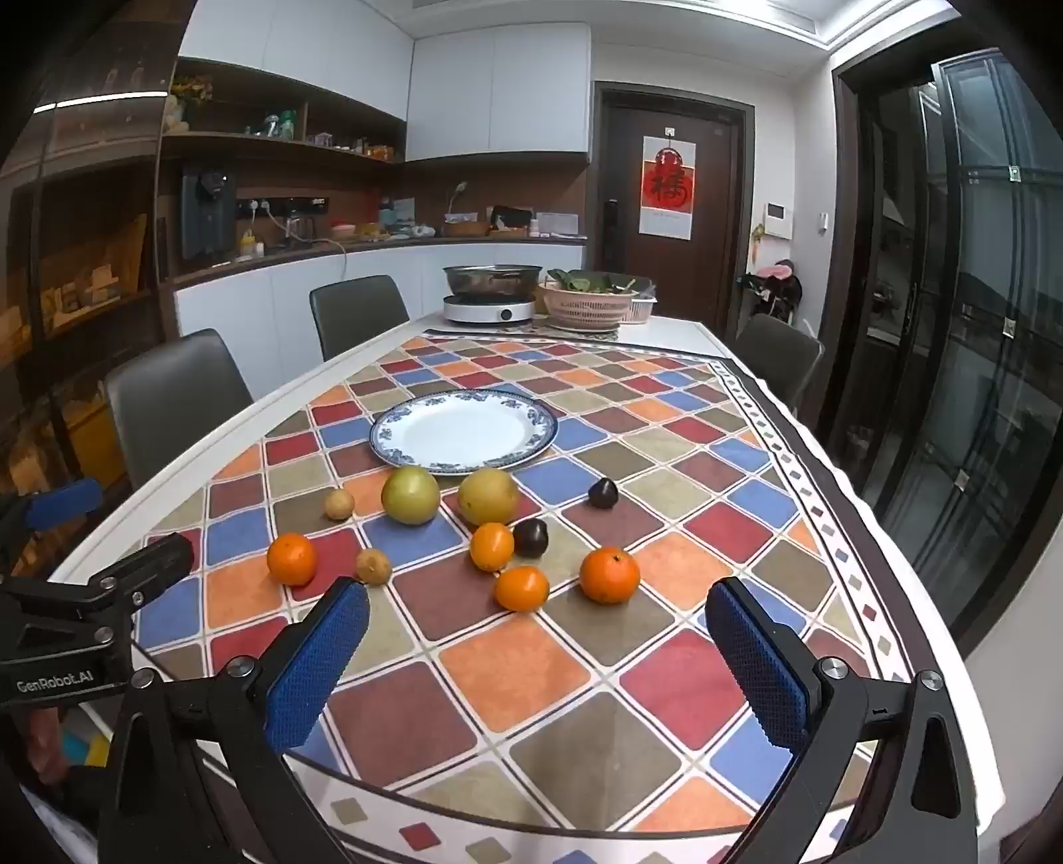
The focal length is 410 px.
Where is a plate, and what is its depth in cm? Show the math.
Pixel: (452, 433)
Opposite edges: (371, 447), (554, 416)
Apparent span = √((554 - 371)² + (447 - 416)²) = 186 px
Physical span ≈ 21.6 cm
Depth = focal length × physical span / apparent span = 410 × 21.6 / 186 = 47.6 cm
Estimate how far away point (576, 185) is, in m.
1.95
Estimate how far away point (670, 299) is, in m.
2.36
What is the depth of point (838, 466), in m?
1.78
